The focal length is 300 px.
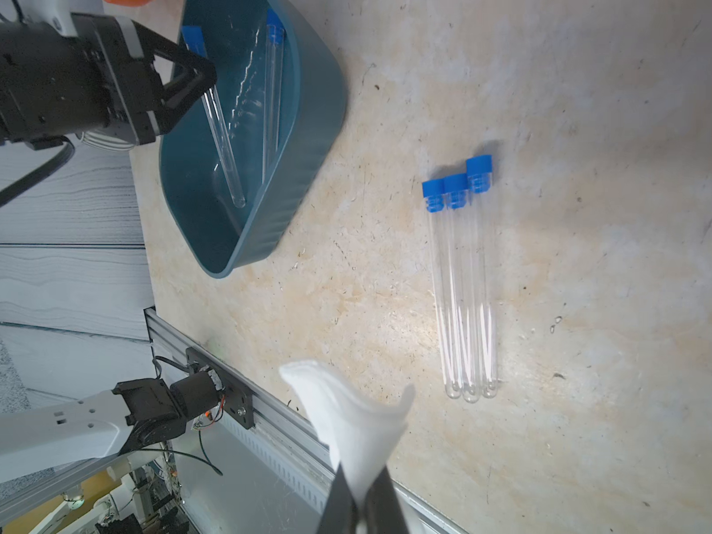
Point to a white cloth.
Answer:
(353,417)

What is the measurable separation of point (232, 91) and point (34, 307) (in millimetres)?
551

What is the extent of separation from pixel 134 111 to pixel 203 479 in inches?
28.41

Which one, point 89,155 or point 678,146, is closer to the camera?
point 678,146

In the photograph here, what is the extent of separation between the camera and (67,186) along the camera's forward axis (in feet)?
1.773

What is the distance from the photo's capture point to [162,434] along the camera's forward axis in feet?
1.366

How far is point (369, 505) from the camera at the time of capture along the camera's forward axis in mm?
64

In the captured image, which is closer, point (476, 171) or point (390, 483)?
point (390, 483)

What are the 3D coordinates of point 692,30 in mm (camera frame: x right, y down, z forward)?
(153, -100, 137)

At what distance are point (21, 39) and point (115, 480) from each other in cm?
138.8

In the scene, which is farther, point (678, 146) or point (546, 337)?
point (546, 337)

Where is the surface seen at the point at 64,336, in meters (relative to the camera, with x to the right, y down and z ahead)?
(-0.563, 0.125, 0.587)

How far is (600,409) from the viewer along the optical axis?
0.589 feet

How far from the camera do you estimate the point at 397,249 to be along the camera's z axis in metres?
0.255

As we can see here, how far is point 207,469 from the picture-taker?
62.4cm

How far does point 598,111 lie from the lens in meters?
0.161

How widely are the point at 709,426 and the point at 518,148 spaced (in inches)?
6.89

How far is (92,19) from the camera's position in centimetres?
18.8
